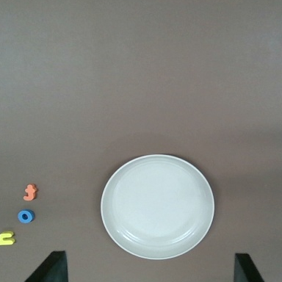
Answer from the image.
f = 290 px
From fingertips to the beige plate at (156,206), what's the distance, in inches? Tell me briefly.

Distance from the claw tips to the beige plate at (156,206) is estimated at 14.0 inches.

